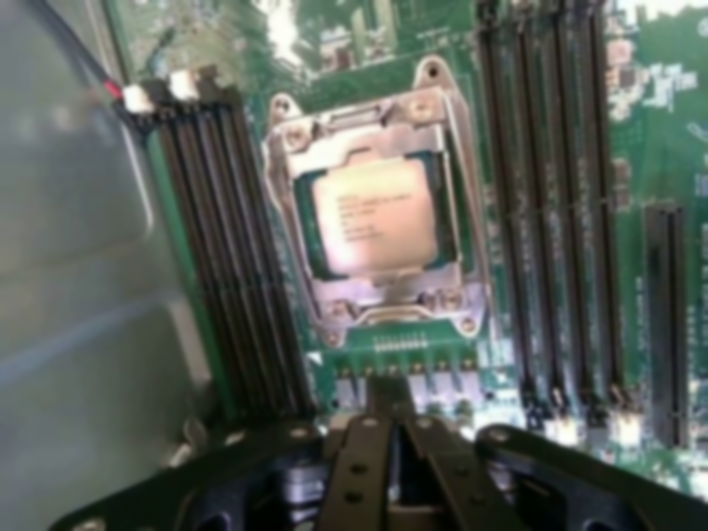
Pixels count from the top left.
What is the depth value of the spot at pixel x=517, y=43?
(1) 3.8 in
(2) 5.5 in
(2) 5.5 in

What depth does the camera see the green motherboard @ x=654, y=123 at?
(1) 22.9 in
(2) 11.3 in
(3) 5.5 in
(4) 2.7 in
(3) 5.5 in

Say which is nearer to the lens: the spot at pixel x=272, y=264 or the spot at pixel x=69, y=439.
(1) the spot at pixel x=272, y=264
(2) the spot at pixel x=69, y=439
(2) the spot at pixel x=69, y=439

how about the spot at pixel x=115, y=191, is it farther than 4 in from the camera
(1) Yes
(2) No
(1) Yes

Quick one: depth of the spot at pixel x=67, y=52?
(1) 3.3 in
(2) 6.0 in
(2) 6.0 in

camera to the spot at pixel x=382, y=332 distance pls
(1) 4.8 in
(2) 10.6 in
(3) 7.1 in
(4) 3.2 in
(3) 7.1 in

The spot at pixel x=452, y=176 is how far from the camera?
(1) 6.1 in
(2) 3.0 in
(1) 6.1 in

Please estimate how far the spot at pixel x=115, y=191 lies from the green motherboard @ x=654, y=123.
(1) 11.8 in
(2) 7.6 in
(2) 7.6 in

